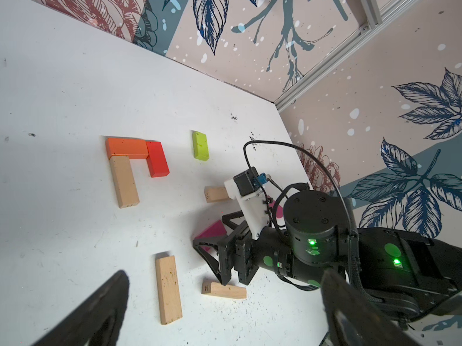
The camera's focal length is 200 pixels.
Input: which way to nudge the arm for the lime-green block at (x=198, y=137), left or right
Output: left
Input: The red block at (x=157, y=164), relative to the gripper: left side or right side?
Output: left
Input: Work out how far left or right the orange block at (x=132, y=148) is from the claw. Use millimeters.
Output: 151 to the left
Input: What is the projected distance from the fingertips to the orange block at (x=132, y=148) along the approach direction? Use millimeters. Just the number.
Output: 242
